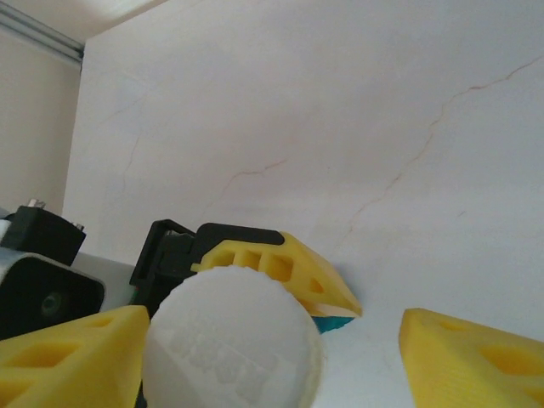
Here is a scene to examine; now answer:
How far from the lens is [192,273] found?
134mm

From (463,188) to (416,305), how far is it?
10.6 cm

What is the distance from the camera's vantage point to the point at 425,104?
299mm

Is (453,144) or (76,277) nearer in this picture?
(76,277)

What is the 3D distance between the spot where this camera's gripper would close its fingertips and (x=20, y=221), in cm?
8.6

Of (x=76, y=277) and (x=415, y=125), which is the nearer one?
(x=76, y=277)

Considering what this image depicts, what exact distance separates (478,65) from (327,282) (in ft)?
0.877

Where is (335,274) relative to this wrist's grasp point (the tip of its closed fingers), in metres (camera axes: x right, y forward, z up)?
(0.024, 0.037, 0.006)

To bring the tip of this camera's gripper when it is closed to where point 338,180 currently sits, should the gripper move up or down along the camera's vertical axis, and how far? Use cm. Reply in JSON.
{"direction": "up", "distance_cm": 5.7}

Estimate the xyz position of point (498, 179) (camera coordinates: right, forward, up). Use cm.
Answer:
(18.0, 26.2, 1.9)

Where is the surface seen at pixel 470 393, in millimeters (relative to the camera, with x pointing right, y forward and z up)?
(38, 63, -36)

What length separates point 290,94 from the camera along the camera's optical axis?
0.379 meters

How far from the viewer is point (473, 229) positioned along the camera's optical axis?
0.872 ft

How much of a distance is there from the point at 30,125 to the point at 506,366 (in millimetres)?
792

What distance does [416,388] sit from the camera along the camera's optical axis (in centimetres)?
8.7

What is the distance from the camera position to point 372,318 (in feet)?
0.977

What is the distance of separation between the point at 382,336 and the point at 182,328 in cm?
26.1

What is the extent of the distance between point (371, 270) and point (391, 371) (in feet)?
0.281

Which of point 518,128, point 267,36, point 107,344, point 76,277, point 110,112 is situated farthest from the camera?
point 110,112

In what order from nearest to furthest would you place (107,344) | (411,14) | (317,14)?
(107,344)
(411,14)
(317,14)

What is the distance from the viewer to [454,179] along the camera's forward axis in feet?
0.914

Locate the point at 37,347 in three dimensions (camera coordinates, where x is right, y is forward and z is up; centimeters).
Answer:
(-5.0, 7.1, -3.1)

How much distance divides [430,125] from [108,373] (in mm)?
303

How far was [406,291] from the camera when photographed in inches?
11.26

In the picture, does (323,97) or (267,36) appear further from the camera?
(267,36)

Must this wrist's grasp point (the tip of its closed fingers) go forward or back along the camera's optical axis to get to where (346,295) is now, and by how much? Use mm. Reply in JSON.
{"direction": "forward", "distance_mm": 27}

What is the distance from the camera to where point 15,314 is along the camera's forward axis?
0.090 m
